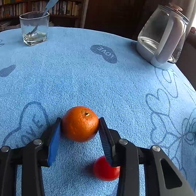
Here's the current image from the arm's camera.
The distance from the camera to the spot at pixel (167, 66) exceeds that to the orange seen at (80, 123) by 18.5 cm.
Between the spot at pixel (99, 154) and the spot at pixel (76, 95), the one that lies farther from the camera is the spot at pixel (76, 95).
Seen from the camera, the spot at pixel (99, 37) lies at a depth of 30.4 cm.
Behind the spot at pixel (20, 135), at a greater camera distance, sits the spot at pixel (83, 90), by 6.3 cm.
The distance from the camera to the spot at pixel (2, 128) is 9.4 cm.
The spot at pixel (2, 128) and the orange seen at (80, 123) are 9.6 cm apart.
